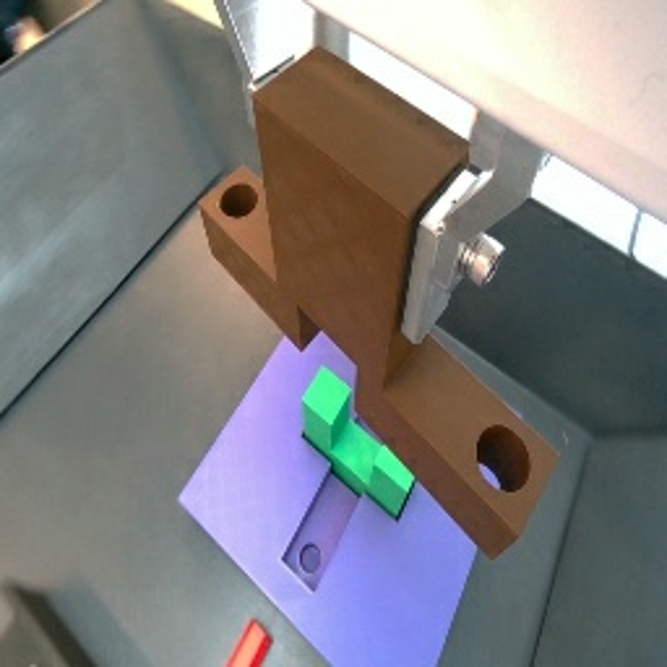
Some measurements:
Question: I want to know how far the point at <290, 467> is from the camera. (Unit: centimetres) Just the number.
Answer: 36.7

Question: Do you think the point at <212, 506> or the point at <186, 272> is closer to the camera?
Answer: point at <212, 506>

Question: Checking: how far is the point at <186, 329> from my camera right now (centimetres)? Just the number.
Answer: 48.5

Question: Which one is farther, camera-wise: the point at <425, 316> or the point at <644, 230>?
Answer: point at <644, 230>

Question: For this image, determine the depth of the point at <29, 115>. (Unit: centimetres) Just the number.
Answer: 45.2

